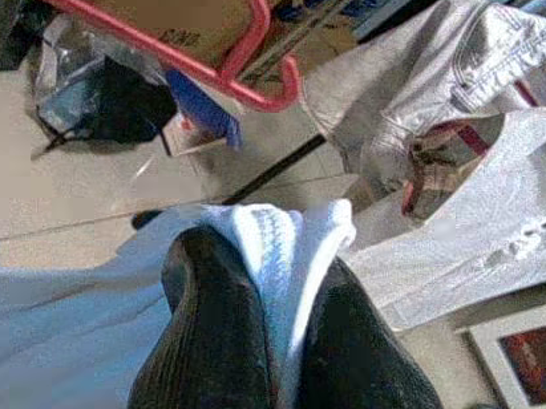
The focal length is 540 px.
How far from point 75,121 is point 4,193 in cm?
20.1

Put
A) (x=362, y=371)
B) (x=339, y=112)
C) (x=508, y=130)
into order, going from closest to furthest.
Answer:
1. (x=362, y=371)
2. (x=508, y=130)
3. (x=339, y=112)

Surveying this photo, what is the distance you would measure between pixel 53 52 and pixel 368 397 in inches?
44.46

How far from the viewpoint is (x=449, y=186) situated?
2.516ft

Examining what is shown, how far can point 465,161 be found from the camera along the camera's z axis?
75.9 cm

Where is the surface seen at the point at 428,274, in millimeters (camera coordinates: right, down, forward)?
(246, 112, 877)

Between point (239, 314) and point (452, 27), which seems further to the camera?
point (452, 27)

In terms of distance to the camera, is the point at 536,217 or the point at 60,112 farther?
the point at 60,112

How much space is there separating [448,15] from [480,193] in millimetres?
253

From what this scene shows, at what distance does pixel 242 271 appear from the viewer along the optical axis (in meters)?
0.076

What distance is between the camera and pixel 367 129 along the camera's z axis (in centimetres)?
88.7

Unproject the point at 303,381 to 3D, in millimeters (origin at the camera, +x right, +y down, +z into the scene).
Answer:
(4, 22, 66)

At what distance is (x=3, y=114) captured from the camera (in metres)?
1.022

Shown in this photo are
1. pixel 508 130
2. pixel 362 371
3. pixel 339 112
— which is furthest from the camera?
pixel 339 112

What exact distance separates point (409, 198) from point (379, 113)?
0.148m

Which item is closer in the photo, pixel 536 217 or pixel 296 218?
pixel 296 218

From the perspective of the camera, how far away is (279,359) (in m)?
0.068

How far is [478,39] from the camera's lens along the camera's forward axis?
762 millimetres

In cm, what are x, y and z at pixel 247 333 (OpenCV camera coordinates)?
(-0.3, 1.6, 6.5)

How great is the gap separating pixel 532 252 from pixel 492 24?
33.1 centimetres

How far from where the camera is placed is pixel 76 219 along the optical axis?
3.370 feet

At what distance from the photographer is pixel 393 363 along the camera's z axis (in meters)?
0.067

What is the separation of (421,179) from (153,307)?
712mm
